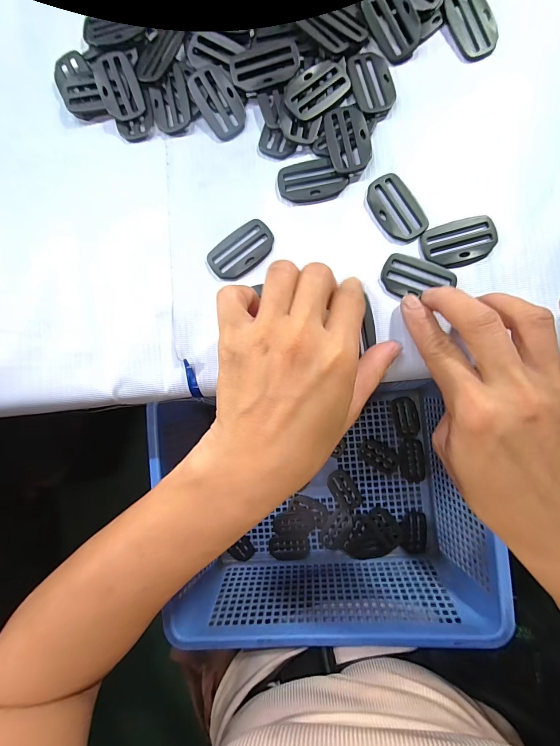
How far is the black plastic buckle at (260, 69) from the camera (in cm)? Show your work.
Edges: (231, 76), (299, 54)
True size ≈ 4.8 cm
Apparent size = sqrt((299 - 231)^2 + (76 - 54)^2) = 71 px
Focal length ≈ 340 px
Depth = focal length * true size / apparent size = 340 * 4.8 / 71 = 23.0 cm
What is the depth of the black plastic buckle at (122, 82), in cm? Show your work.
Edges: (105, 53), (132, 120)
True size ≈ 5.1 cm
Apparent size = sqrt((132 - 105)^2 + (120 - 53)^2) = 72 px
Depth = focal length * true size / apparent size = 340 * 5.1 / 72 = 24.1 cm
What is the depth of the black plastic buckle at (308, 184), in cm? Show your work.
Edges: (279, 192), (347, 177)
True size ≈ 4.7 cm
Apparent size = sqrt((347 - 279)^2 + (192 - 177)^2) = 70 px
Depth = focal length * true size / apparent size = 340 * 4.7 / 70 = 22.8 cm
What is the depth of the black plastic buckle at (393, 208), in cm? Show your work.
Edges: (375, 179), (416, 239)
True size ≈ 4.7 cm
Apparent size = sqrt((416 - 375)^2 + (239 - 179)^2) = 73 px
Depth = focal length * true size / apparent size = 340 * 4.7 / 73 = 21.9 cm
